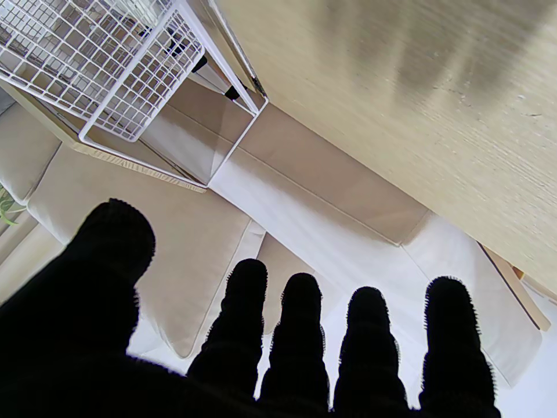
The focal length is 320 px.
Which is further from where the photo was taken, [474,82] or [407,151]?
[407,151]

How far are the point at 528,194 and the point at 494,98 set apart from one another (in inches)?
3.46

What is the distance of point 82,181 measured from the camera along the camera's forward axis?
1.699 ft

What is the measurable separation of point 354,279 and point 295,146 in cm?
21.0

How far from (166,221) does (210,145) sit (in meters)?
0.144

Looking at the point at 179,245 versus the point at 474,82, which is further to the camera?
the point at 179,245

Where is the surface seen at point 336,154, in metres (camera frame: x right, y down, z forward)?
(0.081, -0.077, 0.449)

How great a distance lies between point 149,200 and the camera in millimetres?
520

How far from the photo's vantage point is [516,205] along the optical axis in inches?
9.08

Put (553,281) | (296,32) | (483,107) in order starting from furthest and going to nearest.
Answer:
1. (553,281)
2. (296,32)
3. (483,107)

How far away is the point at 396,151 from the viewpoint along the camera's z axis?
0.288 m

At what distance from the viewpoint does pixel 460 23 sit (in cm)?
13.3

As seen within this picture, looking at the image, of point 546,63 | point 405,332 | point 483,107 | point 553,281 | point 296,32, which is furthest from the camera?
point 405,332

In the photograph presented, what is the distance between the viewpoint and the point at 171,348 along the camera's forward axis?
47.4 centimetres

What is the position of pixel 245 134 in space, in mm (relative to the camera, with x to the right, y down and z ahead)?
(-52, -117, 497)

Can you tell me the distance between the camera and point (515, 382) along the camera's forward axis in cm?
43.6

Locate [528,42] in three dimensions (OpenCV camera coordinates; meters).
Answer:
(0.093, -0.062, 0.121)

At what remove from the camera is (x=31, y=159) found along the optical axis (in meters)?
0.526

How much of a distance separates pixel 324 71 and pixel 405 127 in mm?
75

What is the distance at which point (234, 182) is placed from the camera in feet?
1.621

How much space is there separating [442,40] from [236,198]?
379 mm

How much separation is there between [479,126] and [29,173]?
63.1cm

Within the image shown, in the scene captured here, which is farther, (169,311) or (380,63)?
(169,311)
